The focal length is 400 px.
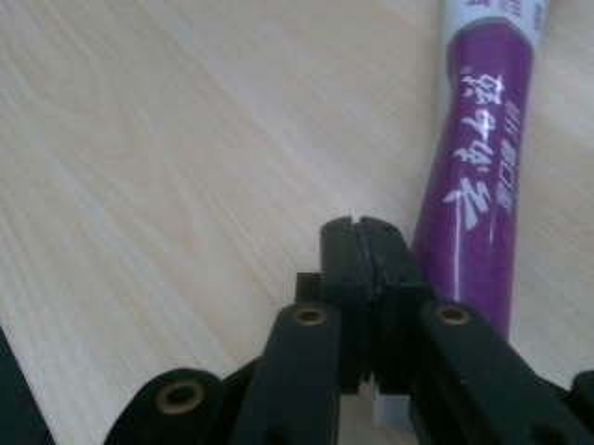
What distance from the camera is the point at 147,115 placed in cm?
16.6

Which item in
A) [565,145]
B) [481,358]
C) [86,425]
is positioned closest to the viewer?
[481,358]

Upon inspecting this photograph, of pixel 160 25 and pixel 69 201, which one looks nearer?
pixel 69 201

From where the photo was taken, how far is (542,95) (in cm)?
15.1

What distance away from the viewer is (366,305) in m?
0.076

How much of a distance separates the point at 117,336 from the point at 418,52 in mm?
155

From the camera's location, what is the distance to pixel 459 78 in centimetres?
13.0

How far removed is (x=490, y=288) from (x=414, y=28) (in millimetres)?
130

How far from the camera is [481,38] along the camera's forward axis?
0.132 meters

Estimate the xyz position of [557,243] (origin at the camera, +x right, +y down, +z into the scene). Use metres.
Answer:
(0.085, 0.007, 0.127)

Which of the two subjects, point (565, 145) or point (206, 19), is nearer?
point (565, 145)

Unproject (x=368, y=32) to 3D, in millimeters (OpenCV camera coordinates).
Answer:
(31, -82, 173)

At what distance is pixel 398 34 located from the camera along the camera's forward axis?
170 mm

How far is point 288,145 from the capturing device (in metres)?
0.153

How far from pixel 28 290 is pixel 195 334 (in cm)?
6.1

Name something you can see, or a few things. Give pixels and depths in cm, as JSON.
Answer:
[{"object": "purple-and-white plastic toothpaste tube", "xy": [481, 177], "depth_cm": 11.0}]

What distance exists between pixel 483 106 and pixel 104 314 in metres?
0.137

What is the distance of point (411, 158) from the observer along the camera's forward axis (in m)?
0.145
